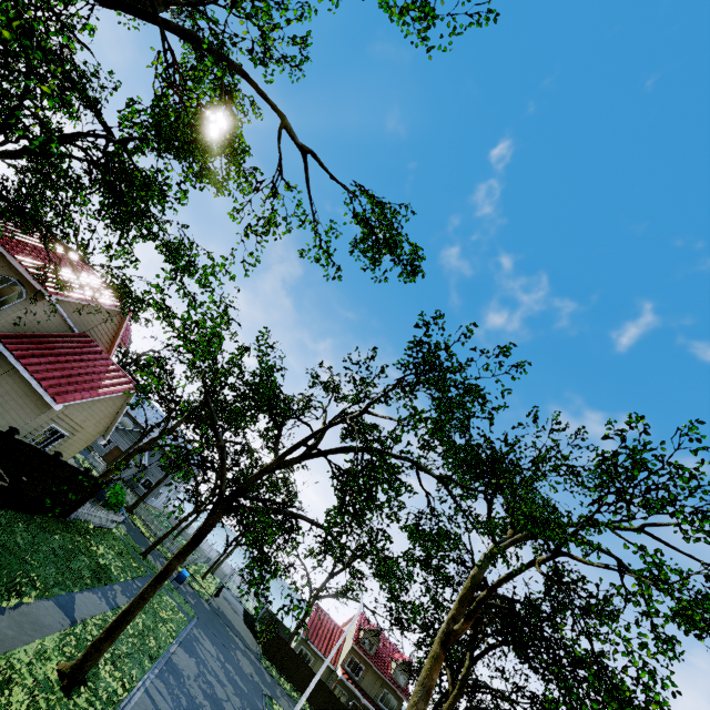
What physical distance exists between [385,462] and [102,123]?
20.0 meters

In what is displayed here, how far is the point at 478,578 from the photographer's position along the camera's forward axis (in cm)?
2419

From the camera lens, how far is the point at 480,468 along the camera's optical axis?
2500 centimetres

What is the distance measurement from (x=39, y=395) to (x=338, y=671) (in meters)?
42.2

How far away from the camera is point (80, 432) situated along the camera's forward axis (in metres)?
20.7

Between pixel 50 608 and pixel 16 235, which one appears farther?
pixel 16 235

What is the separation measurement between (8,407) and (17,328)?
448 centimetres

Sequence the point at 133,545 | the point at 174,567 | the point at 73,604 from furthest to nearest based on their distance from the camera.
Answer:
the point at 133,545 → the point at 73,604 → the point at 174,567

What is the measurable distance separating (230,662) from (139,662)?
1370cm

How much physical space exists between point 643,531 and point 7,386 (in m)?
38.8

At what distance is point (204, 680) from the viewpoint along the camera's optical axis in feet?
57.5

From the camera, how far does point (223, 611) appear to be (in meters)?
36.3

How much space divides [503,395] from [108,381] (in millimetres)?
21324

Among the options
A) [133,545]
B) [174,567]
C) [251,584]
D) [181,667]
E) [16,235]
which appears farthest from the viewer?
[133,545]

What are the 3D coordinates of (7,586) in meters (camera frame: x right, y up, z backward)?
(-10.00, -6.65, -10.20)

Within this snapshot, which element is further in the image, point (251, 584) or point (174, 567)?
point (174, 567)

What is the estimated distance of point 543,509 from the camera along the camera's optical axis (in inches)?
405

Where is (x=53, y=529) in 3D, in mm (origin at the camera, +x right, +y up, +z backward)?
(-13442, -7798, -15844)

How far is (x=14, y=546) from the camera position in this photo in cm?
1209

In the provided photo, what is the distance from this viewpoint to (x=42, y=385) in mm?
17359

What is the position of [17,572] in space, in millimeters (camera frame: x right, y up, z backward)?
(-10542, -6803, -11078)

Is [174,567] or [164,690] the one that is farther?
[164,690]

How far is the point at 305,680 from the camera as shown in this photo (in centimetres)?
3522
